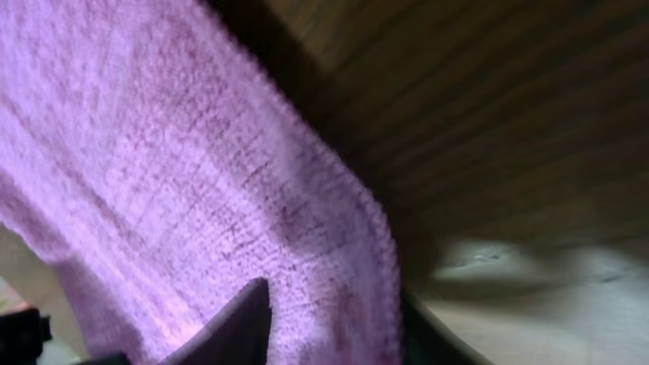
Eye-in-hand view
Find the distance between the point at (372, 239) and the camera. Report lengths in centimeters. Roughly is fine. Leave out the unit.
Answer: 8
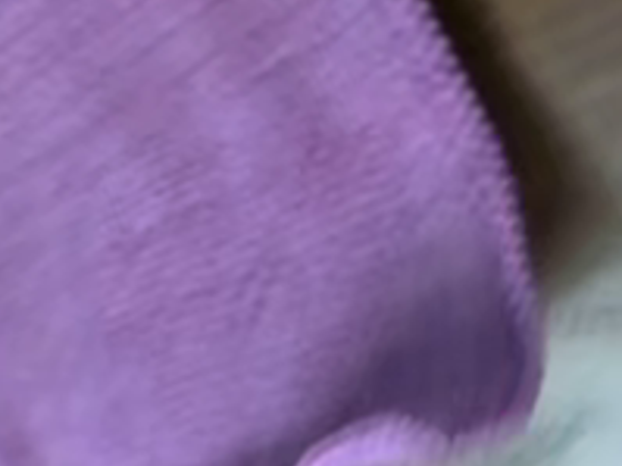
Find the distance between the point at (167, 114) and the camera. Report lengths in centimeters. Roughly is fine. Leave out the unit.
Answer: 18
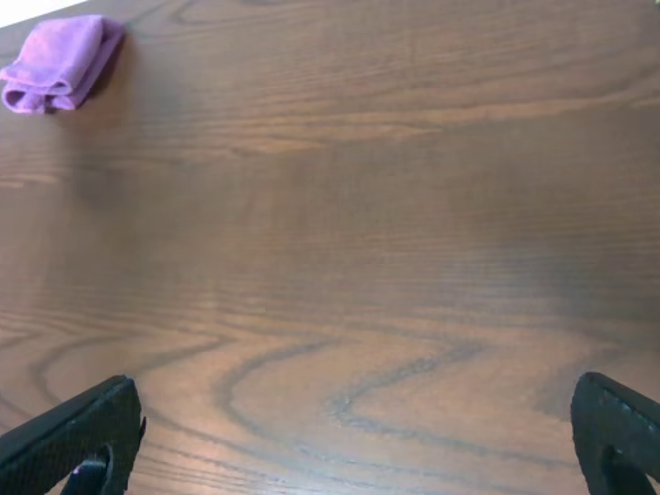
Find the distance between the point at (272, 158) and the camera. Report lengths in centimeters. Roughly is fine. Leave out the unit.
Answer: 43
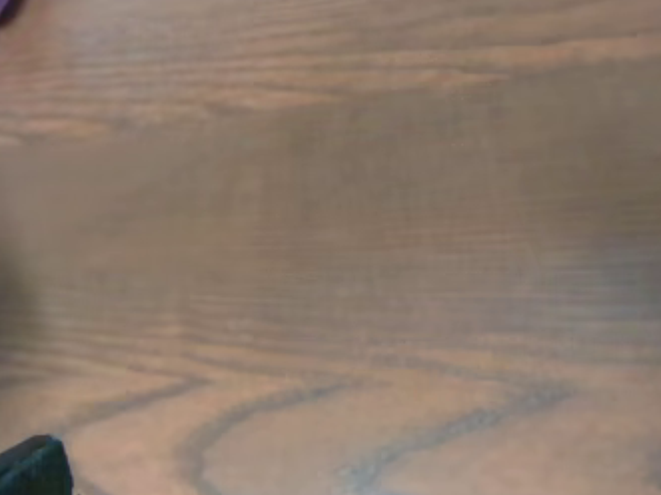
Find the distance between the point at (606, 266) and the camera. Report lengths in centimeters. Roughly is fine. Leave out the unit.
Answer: 30
